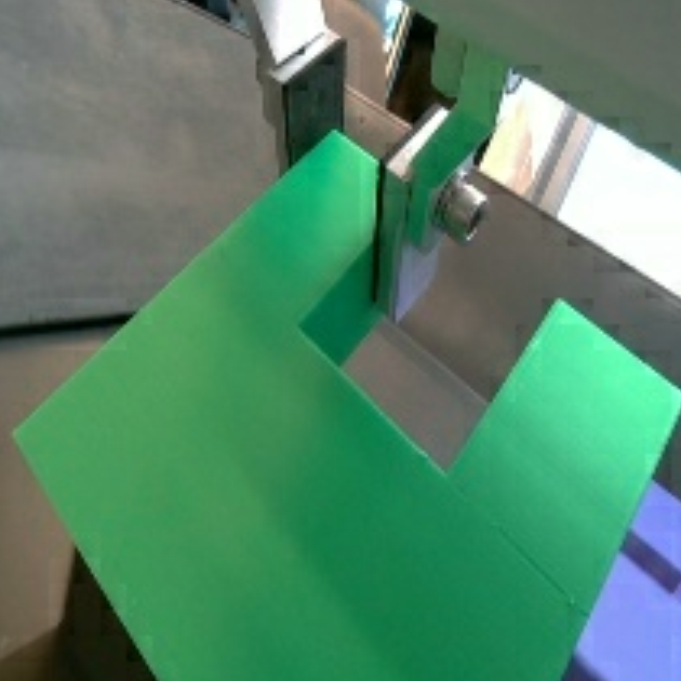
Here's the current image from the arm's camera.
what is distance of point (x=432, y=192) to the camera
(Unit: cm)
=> Approximately 11.1 cm
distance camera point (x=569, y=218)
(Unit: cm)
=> Approximately 55.3 cm
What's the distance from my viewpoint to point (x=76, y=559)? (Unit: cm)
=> Approximately 15.9 cm
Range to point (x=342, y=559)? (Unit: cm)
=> Approximately 9.4 cm
